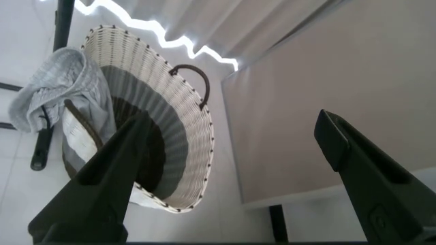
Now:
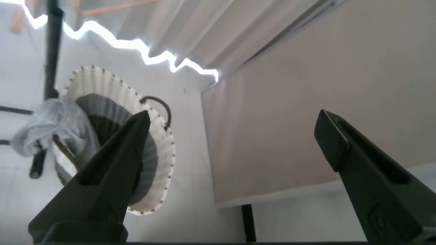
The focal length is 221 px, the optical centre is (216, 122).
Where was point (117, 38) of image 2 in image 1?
[131, 17]
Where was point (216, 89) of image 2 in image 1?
[238, 78]
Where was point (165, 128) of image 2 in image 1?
[201, 107]
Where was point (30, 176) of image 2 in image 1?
[32, 167]
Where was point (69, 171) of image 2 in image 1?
[84, 154]
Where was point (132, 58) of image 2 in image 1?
[148, 41]
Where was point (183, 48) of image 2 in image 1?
[202, 33]
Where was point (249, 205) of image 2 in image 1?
[279, 207]
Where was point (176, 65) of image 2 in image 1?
[195, 51]
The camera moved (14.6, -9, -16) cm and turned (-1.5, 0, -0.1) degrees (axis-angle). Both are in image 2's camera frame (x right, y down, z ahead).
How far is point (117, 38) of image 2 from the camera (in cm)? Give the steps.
Match in image 1: (131, 17)
Lens distortion: small
Corrected for the turn = (131, 17) rotated by (1.5, 0, 0.1) degrees = (130, 10)
Shift in y = 10 − 38 = -28 px
Pixels from centre = 10 − 122 = -112 px
Depth = (focal length × move down − pixels from centre × move ahead) / shift = (221 × (-9) − (-112) × (-16)) / (-28) = (-1989 − 1792) / (-28) = -3781 / (-28) = 135.0 cm
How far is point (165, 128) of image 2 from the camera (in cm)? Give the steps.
Match in image 1: (201, 107)
Lens distortion: small
Corrected for the turn = (201, 107) rotated by (1.5, 0, 0.1) degrees = (201, 101)
Shift in x = 201 − 165 = 36 px
Pixels from centre = 201 − 216 = -15 px
Depth = (focal length × move right − pixels from centre × move ahead) / shift = (221 × 14.6 − (-15) × (-16)) / 36 = (3226.6 − 240) / 36 = 2986.6 / 36 = 83.0 cm
